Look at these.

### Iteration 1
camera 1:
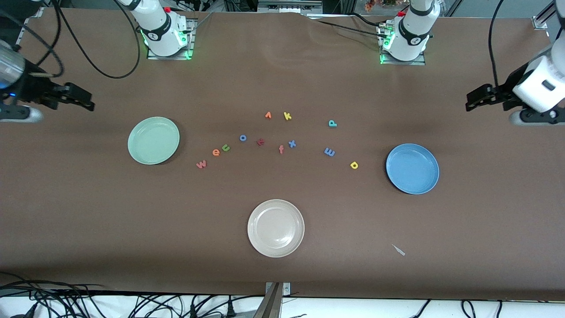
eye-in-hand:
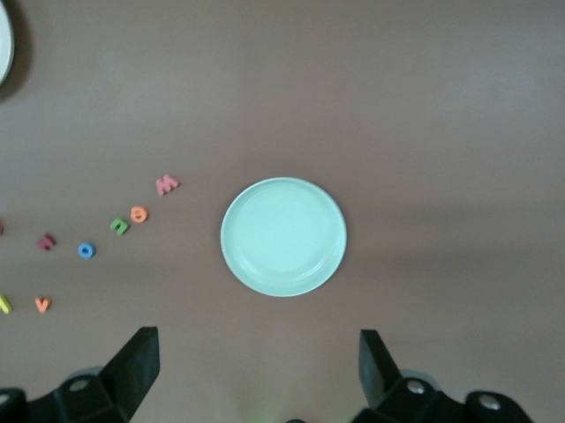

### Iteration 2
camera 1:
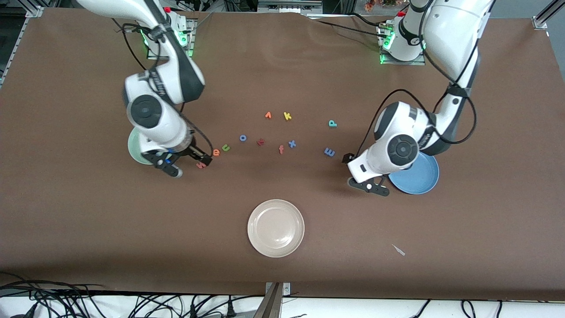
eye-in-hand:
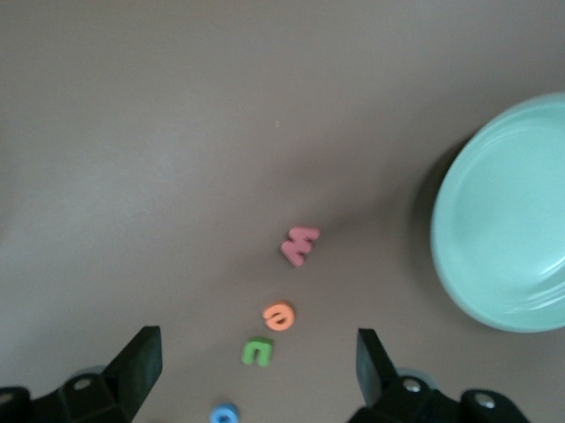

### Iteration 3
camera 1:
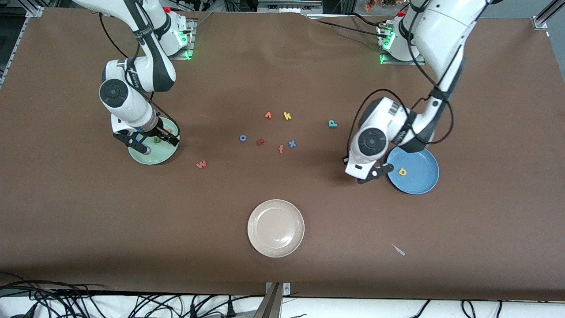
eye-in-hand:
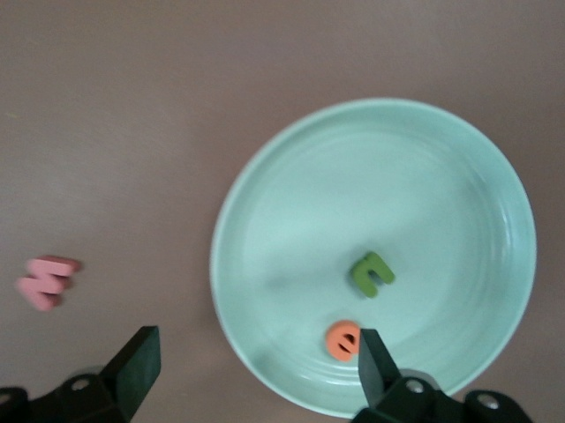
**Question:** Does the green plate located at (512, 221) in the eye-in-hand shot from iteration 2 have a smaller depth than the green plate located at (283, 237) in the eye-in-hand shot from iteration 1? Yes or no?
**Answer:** yes

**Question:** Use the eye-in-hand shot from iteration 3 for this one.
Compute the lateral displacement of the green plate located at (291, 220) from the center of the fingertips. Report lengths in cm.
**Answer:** 1.6 to the right

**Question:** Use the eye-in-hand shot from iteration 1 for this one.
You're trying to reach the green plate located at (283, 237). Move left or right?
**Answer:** right

